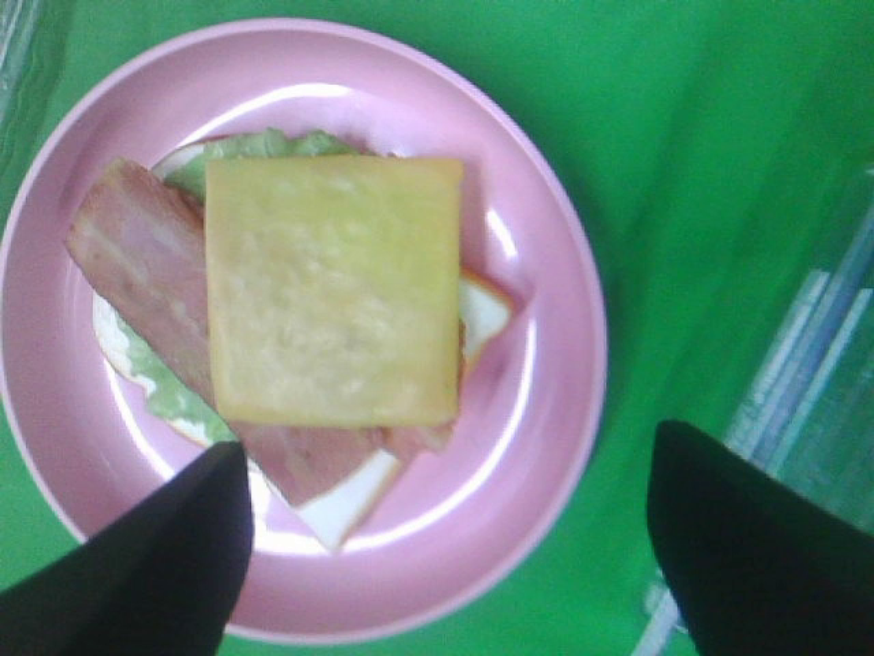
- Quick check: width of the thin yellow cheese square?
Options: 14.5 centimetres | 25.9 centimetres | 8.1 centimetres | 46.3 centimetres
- 8.1 centimetres
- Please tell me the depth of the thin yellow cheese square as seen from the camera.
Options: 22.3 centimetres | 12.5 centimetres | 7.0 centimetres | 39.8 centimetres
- 22.3 centimetres
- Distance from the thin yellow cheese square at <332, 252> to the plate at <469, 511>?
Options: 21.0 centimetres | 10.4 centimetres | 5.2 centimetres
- 10.4 centimetres
